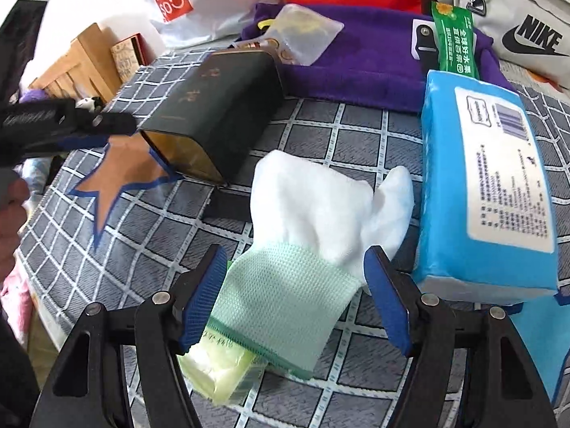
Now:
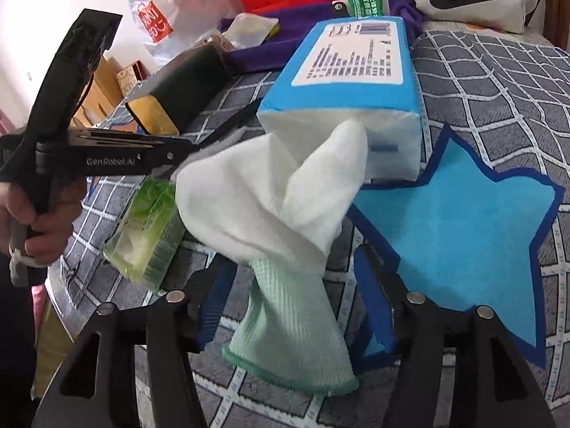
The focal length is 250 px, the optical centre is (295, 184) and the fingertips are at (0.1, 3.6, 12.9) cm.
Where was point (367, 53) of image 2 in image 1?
[524, 184]
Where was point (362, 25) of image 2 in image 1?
[497, 109]
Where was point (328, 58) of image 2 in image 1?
[492, 185]
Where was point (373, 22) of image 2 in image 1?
[504, 105]
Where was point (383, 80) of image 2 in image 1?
[544, 246]
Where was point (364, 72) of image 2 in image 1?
[530, 228]
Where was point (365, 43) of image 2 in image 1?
[516, 157]
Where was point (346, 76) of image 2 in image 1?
[516, 232]
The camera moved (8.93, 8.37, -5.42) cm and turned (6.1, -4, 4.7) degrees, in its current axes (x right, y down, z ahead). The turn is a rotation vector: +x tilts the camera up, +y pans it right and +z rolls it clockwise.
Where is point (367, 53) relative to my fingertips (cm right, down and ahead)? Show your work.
In image 1: (524, 184)
Lens distortion: too large to triangulate
Estimated depth: about 14.1 cm
Right of the camera: about 4.6 cm
Down from the camera: about -8.5 cm
From the fingertips = (right, down, depth) - fingertips = (4.6, -8.5, 14.1) - (0.1, 3.6, 12.9) = (4.5, -12.1, 1.2) cm
Would closing now pinch that exact spot? no
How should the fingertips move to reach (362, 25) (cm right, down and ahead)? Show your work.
In image 1: (497, 109)
Lens distortion: too large to triangulate
Estimated depth: about 17.6 cm
Right of the camera: about 5.6 cm
Down from the camera: about -13.5 cm
From the fingertips = (right, down, depth) - fingertips = (5.6, -13.5, 17.6) - (0.1, 3.6, 12.9) = (5.5, -17.1, 4.7) cm
Would closing now pinch that exact spot? no
